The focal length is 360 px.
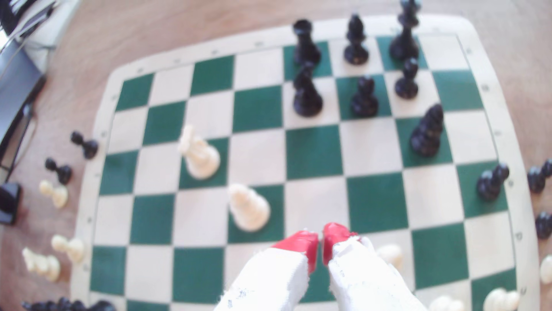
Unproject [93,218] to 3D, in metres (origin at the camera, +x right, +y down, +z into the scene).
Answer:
(-0.150, 0.042, 0.229)

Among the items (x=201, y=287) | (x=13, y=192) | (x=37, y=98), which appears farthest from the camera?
(x=37, y=98)

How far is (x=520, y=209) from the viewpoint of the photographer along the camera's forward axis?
18.9cm

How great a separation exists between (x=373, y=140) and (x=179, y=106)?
0.481 ft

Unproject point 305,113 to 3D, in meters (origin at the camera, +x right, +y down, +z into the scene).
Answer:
(0.010, -0.033, 0.236)

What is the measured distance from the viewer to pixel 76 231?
0.225 metres

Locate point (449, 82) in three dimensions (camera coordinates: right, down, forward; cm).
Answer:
(11.9, -6.0, 23.6)

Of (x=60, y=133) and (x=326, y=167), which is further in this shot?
(x=60, y=133)

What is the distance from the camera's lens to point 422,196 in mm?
206

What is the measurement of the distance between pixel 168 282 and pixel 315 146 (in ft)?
0.428

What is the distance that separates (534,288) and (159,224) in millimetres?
260

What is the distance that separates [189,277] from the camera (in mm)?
201

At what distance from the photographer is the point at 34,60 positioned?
355mm

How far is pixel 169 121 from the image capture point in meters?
0.256

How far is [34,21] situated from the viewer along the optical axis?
1.320ft

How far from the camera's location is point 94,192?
9.38 inches

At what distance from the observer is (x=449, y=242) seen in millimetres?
190

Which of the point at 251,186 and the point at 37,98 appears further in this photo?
the point at 37,98

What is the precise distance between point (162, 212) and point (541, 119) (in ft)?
0.975

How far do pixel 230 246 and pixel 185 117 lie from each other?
106 millimetres

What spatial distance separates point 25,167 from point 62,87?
100 mm

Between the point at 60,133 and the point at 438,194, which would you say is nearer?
the point at 438,194

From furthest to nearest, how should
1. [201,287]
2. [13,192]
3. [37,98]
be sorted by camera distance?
[37,98]
[13,192]
[201,287]
